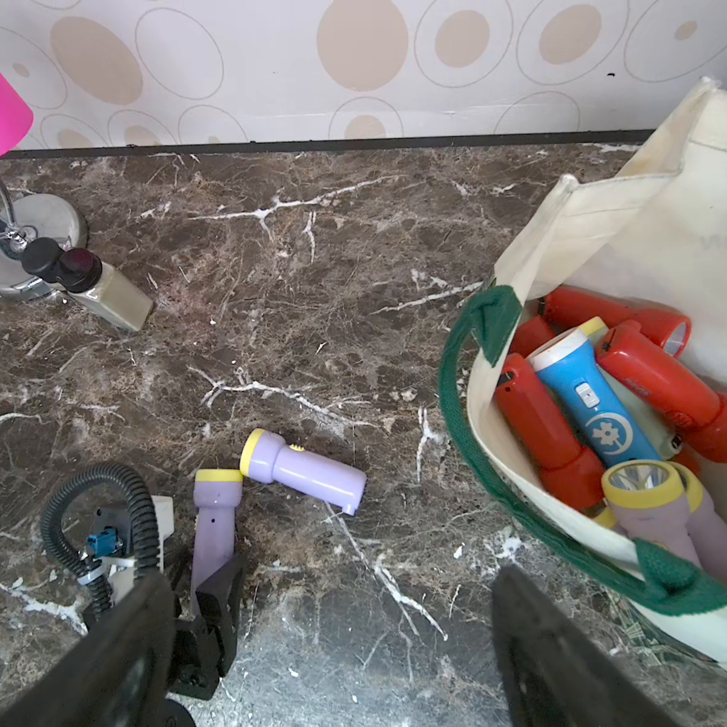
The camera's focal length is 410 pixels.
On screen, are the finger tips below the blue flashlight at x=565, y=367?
Yep.

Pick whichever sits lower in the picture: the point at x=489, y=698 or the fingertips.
The point at x=489, y=698 is lower in the picture.

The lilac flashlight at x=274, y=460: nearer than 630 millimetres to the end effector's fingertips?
yep

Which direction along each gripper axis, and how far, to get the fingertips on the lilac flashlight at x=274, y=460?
Move 56 millimetres left, 164 millimetres down and 245 millimetres forward.

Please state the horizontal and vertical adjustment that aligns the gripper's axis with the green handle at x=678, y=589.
To center the green handle at x=678, y=589 on the tool axis, the gripper moves 148 millimetres right and 72 millimetres down.

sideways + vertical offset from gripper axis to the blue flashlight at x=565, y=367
The in-plane displacement from the gripper axis to the blue flashlight at x=565, y=367 amounts to 182 millimetres right and 59 millimetres down.

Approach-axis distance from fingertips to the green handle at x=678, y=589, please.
Looks like 54 millimetres.

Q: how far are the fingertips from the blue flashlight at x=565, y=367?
The blue flashlight at x=565, y=367 is 294 millimetres away.

